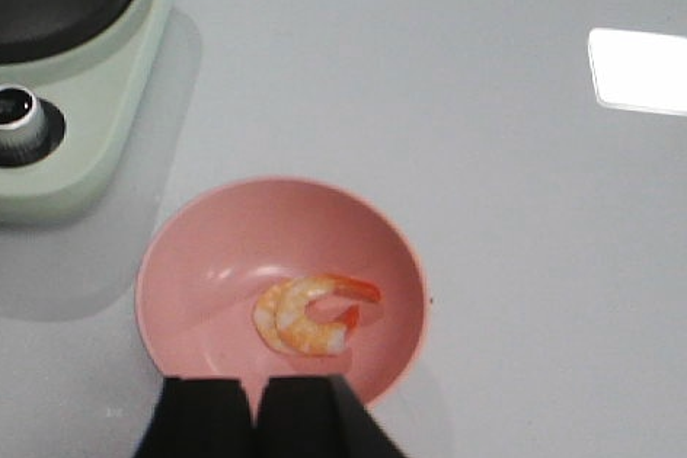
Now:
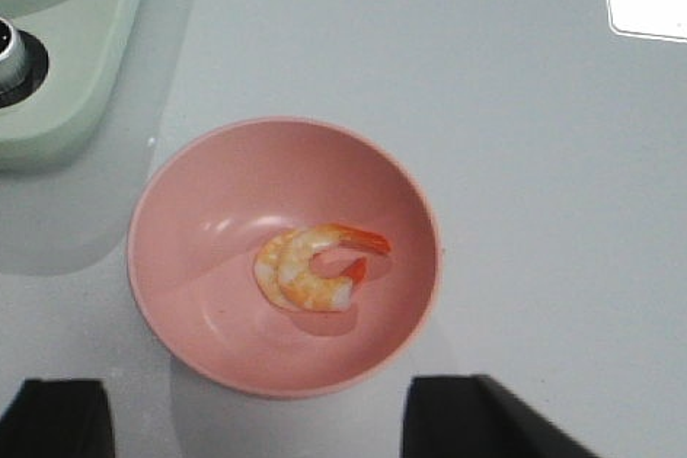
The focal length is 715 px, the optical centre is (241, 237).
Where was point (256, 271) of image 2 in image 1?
[256, 317]
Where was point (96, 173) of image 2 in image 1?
[105, 228]
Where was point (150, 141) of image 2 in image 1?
[156, 198]
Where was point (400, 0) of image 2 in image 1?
[388, 73]
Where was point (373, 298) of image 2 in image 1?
[366, 343]
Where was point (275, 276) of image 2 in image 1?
[274, 322]
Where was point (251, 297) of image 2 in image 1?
[249, 342]
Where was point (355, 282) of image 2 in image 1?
[349, 328]
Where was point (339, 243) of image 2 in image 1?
[334, 291]
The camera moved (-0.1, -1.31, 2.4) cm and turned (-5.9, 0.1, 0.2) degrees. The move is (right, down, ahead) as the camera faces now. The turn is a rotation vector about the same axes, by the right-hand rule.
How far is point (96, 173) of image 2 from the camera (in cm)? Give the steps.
Same point in image 1: (105, 228)
Lens distortion: small
Corrected for the turn = (105, 228) rotated by (5.9, -0.1, -0.2) degrees = (103, 154)
Disparity in y = 154 − 173 = -19 px
Pixels from centre = 154 − 237 = -83 px
Depth = (focal length × move down − pixels from centre × move ahead) ÷ disparity = (715 × (-1.31) − (-83) × 2.4) ÷ (-19) = (-936.65 − (-199.2)) ÷ (-19) = -737.45 ÷ (-19) = 38.8 cm
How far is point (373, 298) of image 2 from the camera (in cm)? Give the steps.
Same point in image 1: (366, 343)
Lens distortion: small
Corrected for the turn = (366, 343) rotated by (5.9, -0.1, -0.2) degrees = (364, 268)
Disparity in y = 268 − 298 = -30 px
Pixels from centre = 268 − 237 = 31 px
Depth = (focal length × move down − pixels from centre × move ahead) ÷ disparity = (715 × (-1.31) − 31 × 2.4) ÷ (-30) = (-936.65 − 74.4) ÷ (-30) = -1011.05 ÷ (-30) = 33.7 cm
